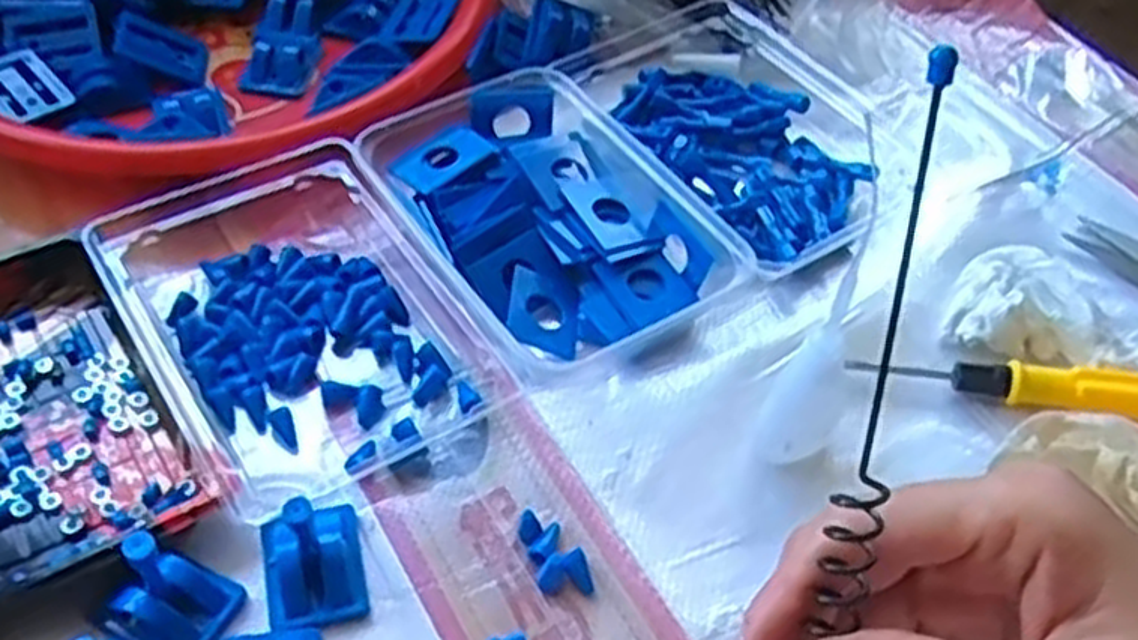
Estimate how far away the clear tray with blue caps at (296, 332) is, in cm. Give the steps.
Opposite edges: (212, 178), (382, 468)
Real size ≈ 13.9 cm
Size in the image = √((382 − 212)² + (468 − 178)²) = 336 px
Focal length ≈ 1070 px
Depth = focal length × real size ÷ size in the image = 1070 × 13.9 ÷ 336 = 44.3 cm
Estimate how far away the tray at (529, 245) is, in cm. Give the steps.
Opposite edges: (448, 98), (655, 349)
Real size ≈ 14.4 cm
Size in the image = √((655 − 448)² + (349 − 98)²) = 325 px
Depth = focal length × real size ÷ size in the image = 1070 × 14.4 ÷ 325 = 47.4 cm
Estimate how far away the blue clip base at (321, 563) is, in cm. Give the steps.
Opposite edges: (299, 497), (299, 628)
Real size ≈ 4.6 cm
Size in the image = 628 − 497 = 131 px
Depth = focal length × real size ÷ size in the image = 1070 × 4.6 ÷ 131 = 37.6 cm
